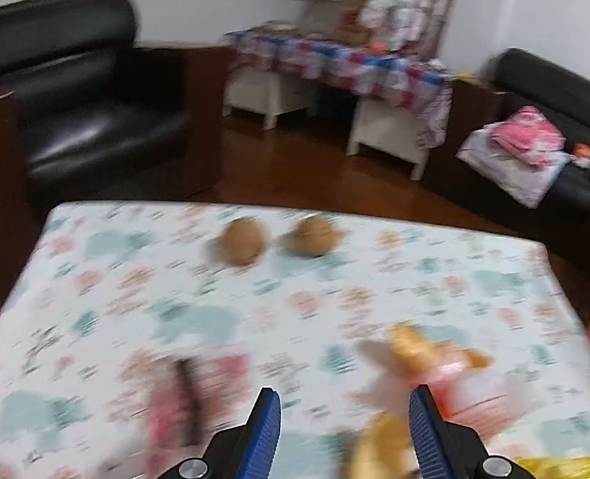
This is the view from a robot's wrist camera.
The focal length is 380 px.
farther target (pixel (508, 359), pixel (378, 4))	pixel (378, 4)
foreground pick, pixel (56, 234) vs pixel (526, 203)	pixel (56, 234)
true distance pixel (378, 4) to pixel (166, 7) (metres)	1.01
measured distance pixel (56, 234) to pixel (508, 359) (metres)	0.40
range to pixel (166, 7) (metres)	1.55
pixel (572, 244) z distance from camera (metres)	1.27
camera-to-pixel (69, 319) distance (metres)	0.24
